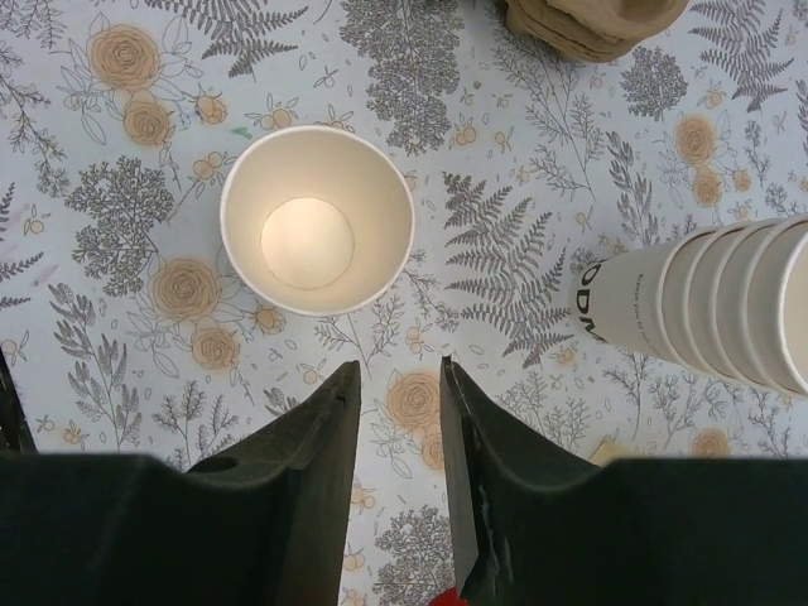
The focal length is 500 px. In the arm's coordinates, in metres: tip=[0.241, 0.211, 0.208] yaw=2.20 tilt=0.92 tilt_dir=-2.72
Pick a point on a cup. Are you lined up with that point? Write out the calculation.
Cup: at (775, 337)
Going straight down, the gripper lands at: (330, 341)
Offset right in the image ≈ 0.170 m
Offset up in the image ≈ 0.007 m
Image right, in the arm's axes = (cos(yaw), sin(yaw)) = (cos(2.20), sin(2.20)) = (-0.589, 0.808)
Image up, in the arm's axes = (-sin(yaw), cos(yaw)) = (-0.808, -0.589)
Move = offset right × image right + offset up × image up = 0.170 × (-0.589, 0.808) + 0.007 × (-0.808, -0.589) = (-0.106, 0.133) m
Target = tip + move = (0.241, 0.211) + (-0.106, 0.133) = (0.135, 0.344) m
Distance to move = √((-0.106)² + 0.133²) = 0.170 m
Lined up (within 0.02 m)? 0.170 ≥ 0.02, so no
